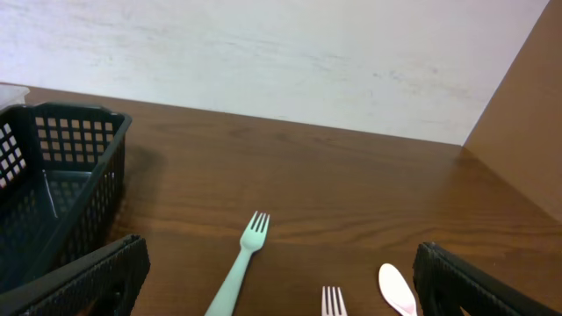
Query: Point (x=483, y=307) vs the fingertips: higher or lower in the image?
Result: Lower.
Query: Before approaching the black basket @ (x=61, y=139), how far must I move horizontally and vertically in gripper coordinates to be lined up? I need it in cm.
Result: Left: 26 centimeters, down: 5 centimeters.
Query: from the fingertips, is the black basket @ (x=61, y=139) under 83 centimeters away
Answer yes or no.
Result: Yes.
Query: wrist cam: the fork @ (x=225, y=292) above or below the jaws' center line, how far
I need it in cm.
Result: Down: 15 centimeters.
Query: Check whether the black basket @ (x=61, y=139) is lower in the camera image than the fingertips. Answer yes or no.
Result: No.
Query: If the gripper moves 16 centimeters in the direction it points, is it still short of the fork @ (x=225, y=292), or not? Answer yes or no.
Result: No.
